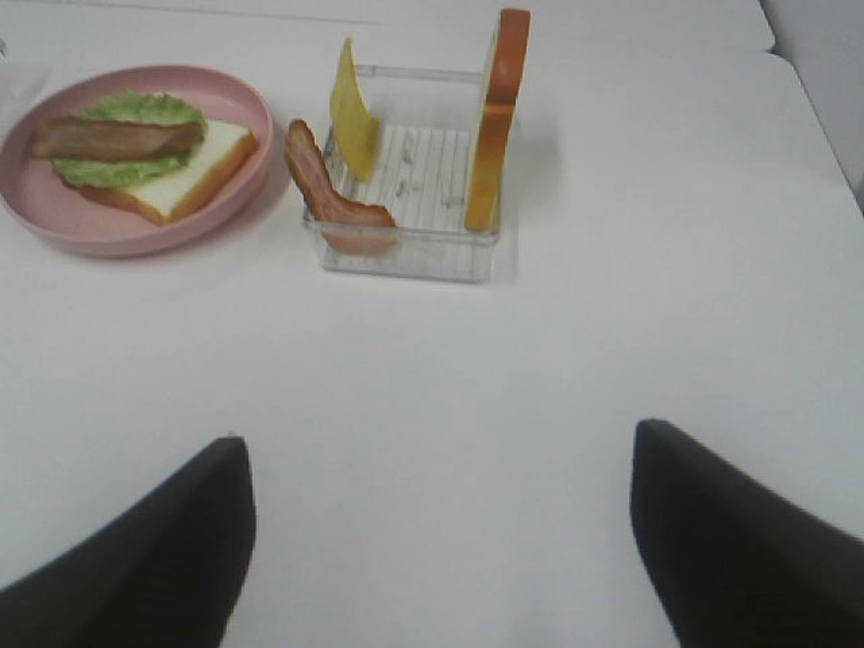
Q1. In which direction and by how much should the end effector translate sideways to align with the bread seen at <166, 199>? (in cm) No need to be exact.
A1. 18 cm left.

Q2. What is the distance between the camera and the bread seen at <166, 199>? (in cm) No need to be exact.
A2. Roughly 48 cm from the viewpoint.

